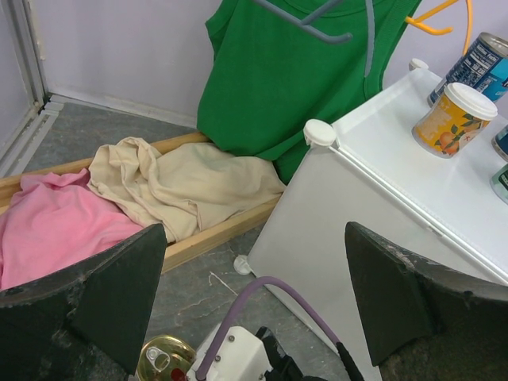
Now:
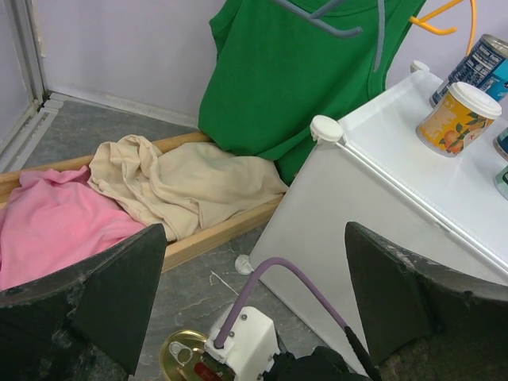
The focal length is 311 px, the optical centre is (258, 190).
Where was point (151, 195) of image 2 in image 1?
[150, 197]
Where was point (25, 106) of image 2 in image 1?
[26, 109]
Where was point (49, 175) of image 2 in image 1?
[49, 179]
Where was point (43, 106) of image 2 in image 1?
[43, 109]
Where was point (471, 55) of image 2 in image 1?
[469, 55]
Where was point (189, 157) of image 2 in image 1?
[187, 158]
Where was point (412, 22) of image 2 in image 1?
[407, 22]
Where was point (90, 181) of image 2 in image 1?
[89, 184]
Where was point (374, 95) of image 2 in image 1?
[370, 95]
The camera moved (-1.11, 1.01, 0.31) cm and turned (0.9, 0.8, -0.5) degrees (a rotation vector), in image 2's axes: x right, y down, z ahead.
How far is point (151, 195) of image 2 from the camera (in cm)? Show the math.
Match in image 1: (150, 197)
Lens distortion: small
Corrected for the turn = (150, 197) rotated by (-0.9, -0.8, 0.5) degrees = (145, 201)
Shift in x = 145 - 151 = -6 px, too small to triangulate
Depth by eye ~ 50.7 cm
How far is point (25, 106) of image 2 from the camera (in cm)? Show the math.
Match in image 1: (26, 109)
Lens distortion: small
Corrected for the turn = (26, 109) rotated by (-0.9, -0.8, 0.5) degrees = (21, 111)
Shift in y = 111 - 106 = 5 px, too small to triangulate
Depth by eye ~ 65.8 cm
